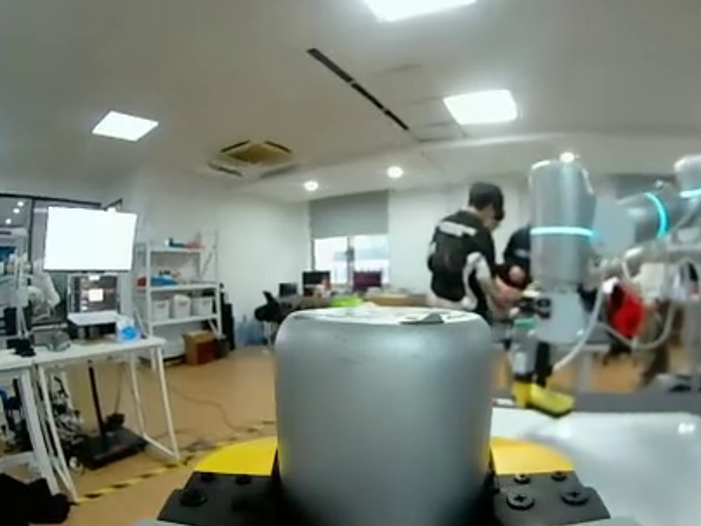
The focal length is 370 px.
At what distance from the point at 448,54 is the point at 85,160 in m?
4.338

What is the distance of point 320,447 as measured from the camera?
0.224 ft

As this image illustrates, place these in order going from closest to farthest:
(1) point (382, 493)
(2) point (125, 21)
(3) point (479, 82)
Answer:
(1) point (382, 493) → (2) point (125, 21) → (3) point (479, 82)

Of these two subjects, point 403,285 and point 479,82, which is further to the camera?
point 403,285

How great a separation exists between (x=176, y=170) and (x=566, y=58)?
475.7 cm

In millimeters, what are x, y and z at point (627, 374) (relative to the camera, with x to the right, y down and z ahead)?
(2673, 1070, 2717)

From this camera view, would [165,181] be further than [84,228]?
Yes

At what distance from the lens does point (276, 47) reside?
2.242 meters

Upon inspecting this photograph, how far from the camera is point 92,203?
14.567 ft

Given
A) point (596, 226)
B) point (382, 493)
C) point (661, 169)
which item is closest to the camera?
point (382, 493)

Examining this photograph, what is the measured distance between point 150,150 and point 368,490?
4678mm

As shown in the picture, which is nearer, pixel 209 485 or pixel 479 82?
pixel 209 485

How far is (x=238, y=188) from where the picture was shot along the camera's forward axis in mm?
5450

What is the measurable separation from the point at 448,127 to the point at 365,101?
3.432 feet

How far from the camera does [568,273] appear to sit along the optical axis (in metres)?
0.475

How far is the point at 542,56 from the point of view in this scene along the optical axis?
7.030ft

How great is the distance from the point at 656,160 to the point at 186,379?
6.252m

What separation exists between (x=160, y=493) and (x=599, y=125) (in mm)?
4730

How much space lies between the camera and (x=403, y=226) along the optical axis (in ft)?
17.635

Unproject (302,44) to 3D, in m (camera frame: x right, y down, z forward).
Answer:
(-0.368, -1.523, 2.230)

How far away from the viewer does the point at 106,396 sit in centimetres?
274.1

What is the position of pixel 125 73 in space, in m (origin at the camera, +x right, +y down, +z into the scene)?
(-1.799, -1.485, 2.209)

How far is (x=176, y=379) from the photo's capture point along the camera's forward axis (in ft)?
11.374
